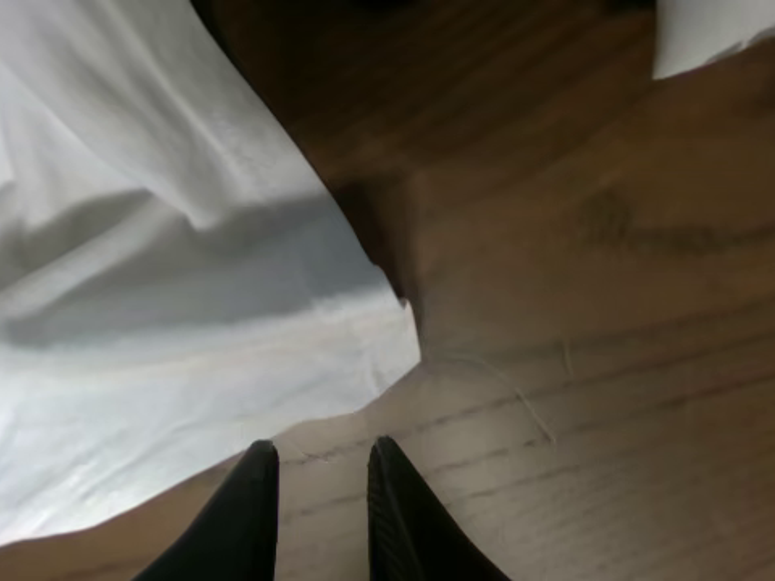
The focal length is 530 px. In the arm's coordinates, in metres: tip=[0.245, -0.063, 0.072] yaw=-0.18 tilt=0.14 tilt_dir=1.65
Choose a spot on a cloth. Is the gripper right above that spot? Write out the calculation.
Cloth: at (104, 300)
Where the gripper would land: (331, 338)
Offset right in the image ≈ -0.066 m
Offset up in the image ≈ 0.012 m
Image right, in the arm's axes = (cos(yaw), sin(yaw)) = (cos(-0.18), sin(-0.18)) = (0.984, -0.179)
Image up, in the arm's axes = (-sin(yaw), cos(yaw)) = (0.179, 0.984)
Move = offset right × image right + offset up × image up = -0.066 × (0.984, -0.179) + 0.012 × (0.179, 0.984) = (-0.063, 0.024) m
Goal = tip + move = (0.245, -0.063) + (-0.063, 0.024) = (0.182, -0.039) m
Length of the move = √((-0.063)² + 0.024²) = 0.067 m
Lined up (within 0.02 m)? 0.067 ≥ 0.02, so no
